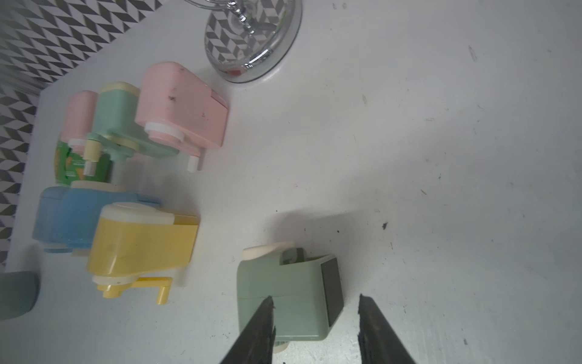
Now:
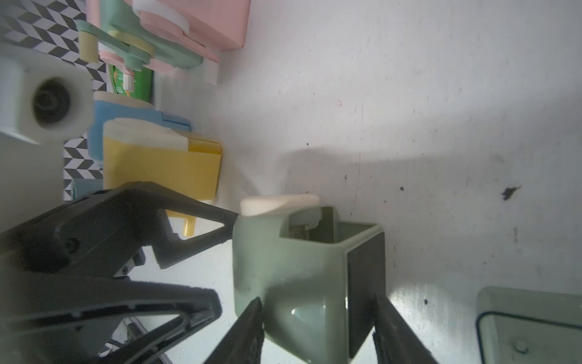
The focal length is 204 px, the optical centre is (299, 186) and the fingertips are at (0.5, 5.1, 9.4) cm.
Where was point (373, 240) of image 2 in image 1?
[332, 260]
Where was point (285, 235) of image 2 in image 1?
[282, 264]
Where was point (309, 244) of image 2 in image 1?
[299, 264]
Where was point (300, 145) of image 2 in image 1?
[271, 212]
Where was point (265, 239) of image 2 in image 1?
[268, 269]
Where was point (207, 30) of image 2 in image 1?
[198, 139]
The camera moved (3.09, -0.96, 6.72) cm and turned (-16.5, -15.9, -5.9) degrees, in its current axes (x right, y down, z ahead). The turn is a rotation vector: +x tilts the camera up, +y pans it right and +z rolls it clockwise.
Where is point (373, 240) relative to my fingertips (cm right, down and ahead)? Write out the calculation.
Match in image 1: (332, 260)
Lens distortion: small, but non-square pixels can throw off triangulation
Depth by eye ≈ 9.7 cm
Right of the camera ≈ 3.5 cm
Down from the camera ≈ 2.4 cm
From the fingertips = (right, down, depth) − fingertips = (3.5, 2.4, 9.7) − (0.5, 5.1, 9.4) = (3.0, -2.7, 0.3) cm
Would closing now pinch that exact spot? no
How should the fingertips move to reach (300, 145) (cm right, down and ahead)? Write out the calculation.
Match in image 1: (271, 212)
Lens distortion: small
With the camera's turn undone = (271, 212) rotated by (16.5, 15.9, 5.9) degrees = (329, 152)
Parallax in x = 329 − 300 = 29 px
Pixels from centre = 329 − 299 = 30 px
Depth = (focal length × move right − pixels from centre × move ahead) ÷ parallax = (204 × 3.09 − 30 × 6.72) ÷ 29 = (630.36 − 201.6) ÷ 29 = 428.76 ÷ 29 = 14.8 cm
Right of the camera ≈ 0.1 cm
Down from the camera ≈ -2.7 cm
From the fingertips = (right, down, depth) − fingertips = (0.1, -2.7, 14.8) − (0.5, 5.1, 9.4) = (-0.4, -7.8, 5.4) cm
Would closing now pinch that exact spot? no
